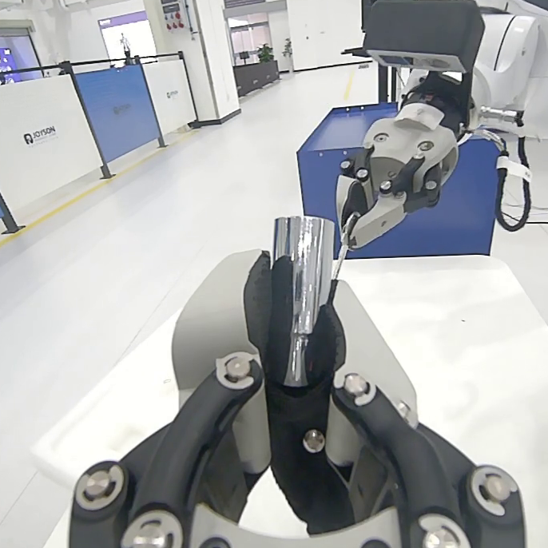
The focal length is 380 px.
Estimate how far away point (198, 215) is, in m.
2.915
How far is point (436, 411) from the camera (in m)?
0.462
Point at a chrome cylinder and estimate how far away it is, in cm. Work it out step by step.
Location: (304, 242)
Opposite edges: (296, 386), (305, 216)
Apparent size = sqrt((305 - 296)^2 + (386 - 216)^2) = 170 px
Physical size: about 4.9 cm
Depth = focal length * physical size / apparent size = 380 * 4.9 / 170 = 11.0 cm
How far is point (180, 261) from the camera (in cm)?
228.9
